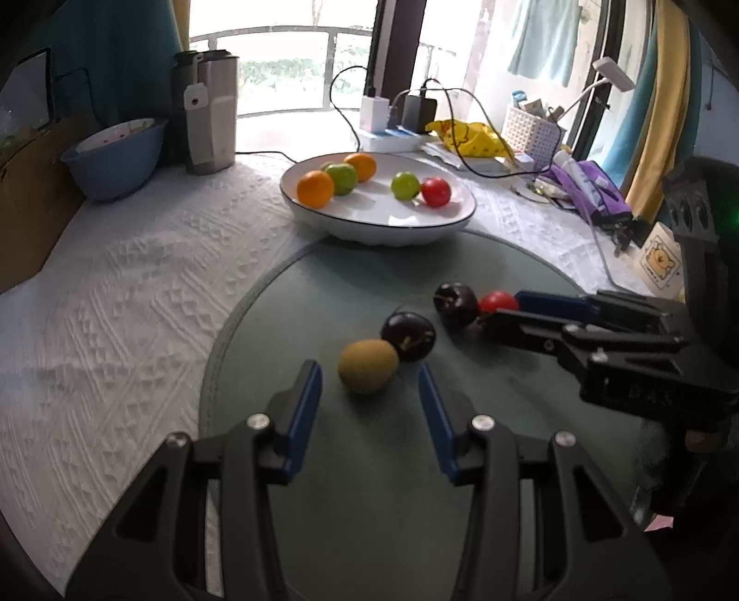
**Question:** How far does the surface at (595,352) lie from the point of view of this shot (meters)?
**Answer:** 0.08 meters

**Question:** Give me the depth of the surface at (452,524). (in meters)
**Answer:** 0.09 meters

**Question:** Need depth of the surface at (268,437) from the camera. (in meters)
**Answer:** 0.07 meters

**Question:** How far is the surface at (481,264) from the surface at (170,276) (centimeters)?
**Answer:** 24 centimeters

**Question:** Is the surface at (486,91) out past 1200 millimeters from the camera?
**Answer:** Yes

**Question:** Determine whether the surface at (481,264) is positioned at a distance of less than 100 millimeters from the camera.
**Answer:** No

